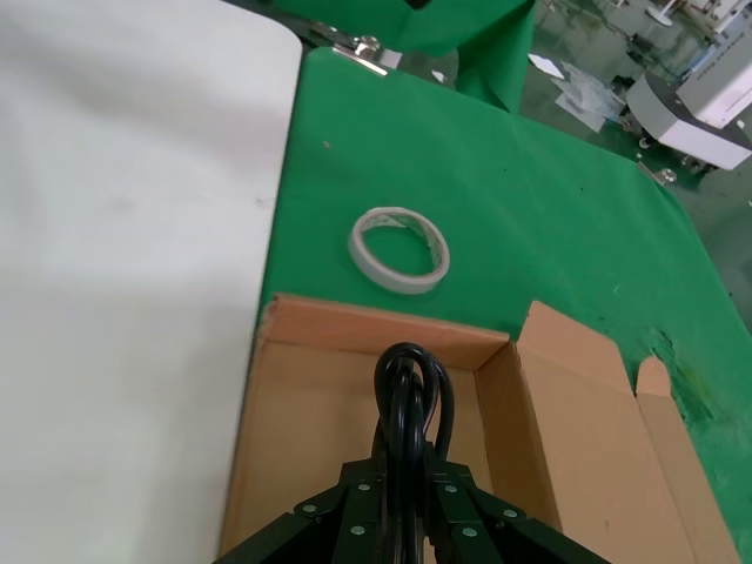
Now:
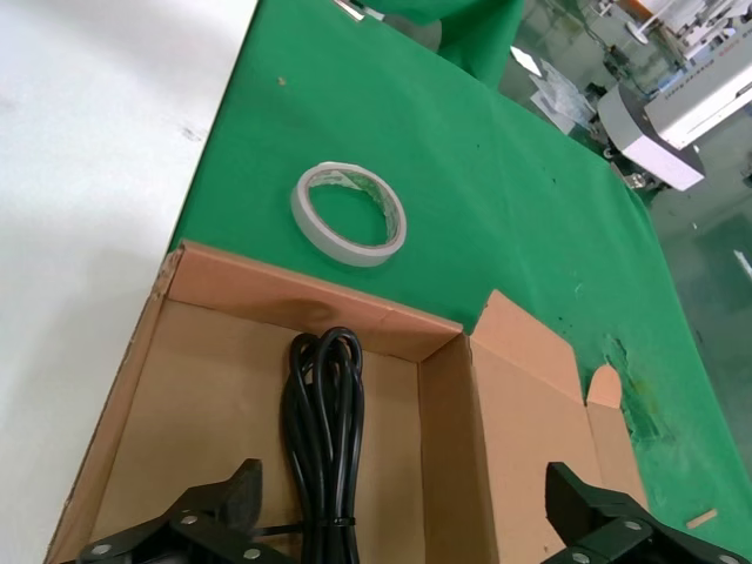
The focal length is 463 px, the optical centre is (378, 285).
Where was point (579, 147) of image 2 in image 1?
[605, 153]
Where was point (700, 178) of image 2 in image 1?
[749, 153]
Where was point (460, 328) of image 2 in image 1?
[506, 337]
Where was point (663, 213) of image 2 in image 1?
[713, 195]
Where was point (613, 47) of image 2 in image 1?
[636, 35]
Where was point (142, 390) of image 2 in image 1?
[257, 414]
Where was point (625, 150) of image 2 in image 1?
[662, 138]
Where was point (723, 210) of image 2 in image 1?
out of view
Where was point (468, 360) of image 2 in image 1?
[517, 364]
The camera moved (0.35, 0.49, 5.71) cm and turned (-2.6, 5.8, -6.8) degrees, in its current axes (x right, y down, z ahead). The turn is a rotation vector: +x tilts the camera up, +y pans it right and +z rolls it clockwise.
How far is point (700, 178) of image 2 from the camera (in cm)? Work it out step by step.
Same point in image 1: (749, 153)
Lens distortion: small
With the camera's turn undone = (749, 153) rotated by (2.6, -5.8, 6.8) degrees = (694, 180)
Disparity in x = 694 - 700 = -6 px, too small to triangulate
Depth by eye ≈ 283.0 cm
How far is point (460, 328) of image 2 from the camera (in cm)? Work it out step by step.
Same point in image 1: (506, 337)
Lens distortion: small
With the camera's turn undone = (506, 337) rotated by (2.6, -5.8, 6.8) degrees = (451, 327)
Disparity in x = 451 - 460 = -9 px, too small to triangulate
Depth by eye ≈ 29.6 cm
